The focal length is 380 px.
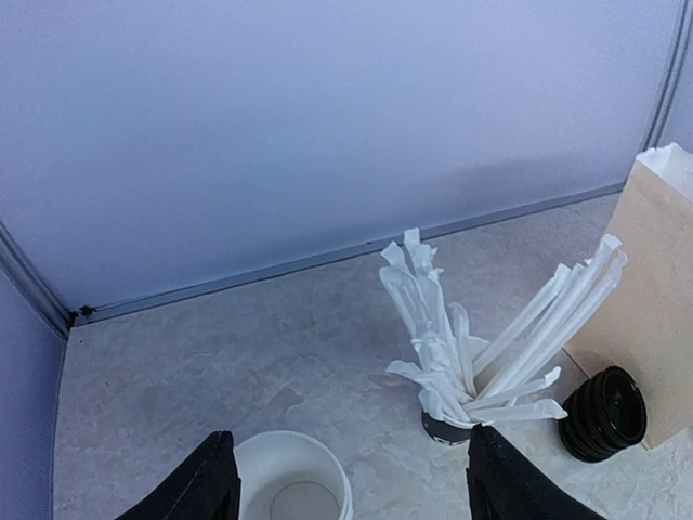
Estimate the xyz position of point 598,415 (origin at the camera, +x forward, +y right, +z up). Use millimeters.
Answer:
(297, 245, -151)

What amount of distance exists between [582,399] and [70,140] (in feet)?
2.091

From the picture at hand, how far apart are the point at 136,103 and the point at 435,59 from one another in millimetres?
363

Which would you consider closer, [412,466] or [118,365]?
[412,466]

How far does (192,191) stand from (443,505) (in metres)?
0.470

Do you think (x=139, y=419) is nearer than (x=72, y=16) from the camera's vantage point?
No

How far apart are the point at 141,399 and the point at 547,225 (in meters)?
0.678

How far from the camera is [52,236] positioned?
17.02 inches

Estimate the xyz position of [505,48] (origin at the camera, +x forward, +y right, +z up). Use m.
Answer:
(0.436, 0.214, 0.289)

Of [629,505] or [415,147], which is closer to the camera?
[629,505]

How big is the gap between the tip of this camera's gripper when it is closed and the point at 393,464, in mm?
314

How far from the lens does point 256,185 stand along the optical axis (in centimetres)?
48.6

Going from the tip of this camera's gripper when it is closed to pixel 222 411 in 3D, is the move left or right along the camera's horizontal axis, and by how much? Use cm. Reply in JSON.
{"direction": "left", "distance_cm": 14.8}

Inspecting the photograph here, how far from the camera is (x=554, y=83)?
49.2 centimetres

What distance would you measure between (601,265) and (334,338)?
1.073 feet

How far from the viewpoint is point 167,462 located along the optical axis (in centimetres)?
36.1

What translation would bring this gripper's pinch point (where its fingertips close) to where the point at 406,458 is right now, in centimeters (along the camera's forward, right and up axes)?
(26.8, 6.1, -15.7)

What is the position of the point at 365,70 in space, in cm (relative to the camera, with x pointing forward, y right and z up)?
(41.9, 2.1, 22.6)

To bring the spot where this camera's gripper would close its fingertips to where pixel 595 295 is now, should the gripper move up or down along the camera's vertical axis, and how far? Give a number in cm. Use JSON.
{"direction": "up", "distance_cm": 2.6}

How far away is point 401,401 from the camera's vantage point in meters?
0.410

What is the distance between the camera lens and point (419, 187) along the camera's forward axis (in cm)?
56.8

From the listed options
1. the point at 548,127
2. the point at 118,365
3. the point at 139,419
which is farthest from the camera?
the point at 548,127

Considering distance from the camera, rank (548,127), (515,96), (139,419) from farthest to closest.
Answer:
(548,127), (515,96), (139,419)

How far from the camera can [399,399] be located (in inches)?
16.20

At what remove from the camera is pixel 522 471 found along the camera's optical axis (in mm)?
67

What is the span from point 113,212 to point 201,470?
0.480 meters

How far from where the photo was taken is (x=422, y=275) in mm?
277
